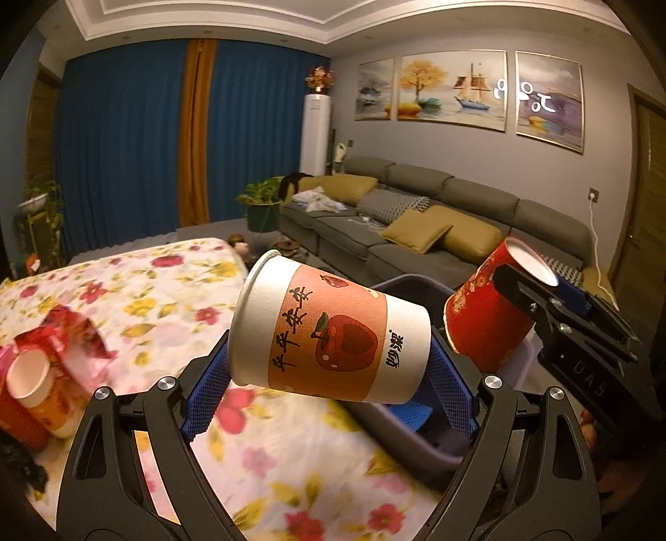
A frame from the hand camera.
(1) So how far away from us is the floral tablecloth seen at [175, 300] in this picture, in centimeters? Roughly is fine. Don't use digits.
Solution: Thirty-five centimetres.
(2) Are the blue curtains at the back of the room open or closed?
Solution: closed
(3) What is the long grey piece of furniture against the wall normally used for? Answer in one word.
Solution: sitting
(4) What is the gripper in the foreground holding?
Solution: a paper cup
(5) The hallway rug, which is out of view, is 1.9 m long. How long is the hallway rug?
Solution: 1.9 m
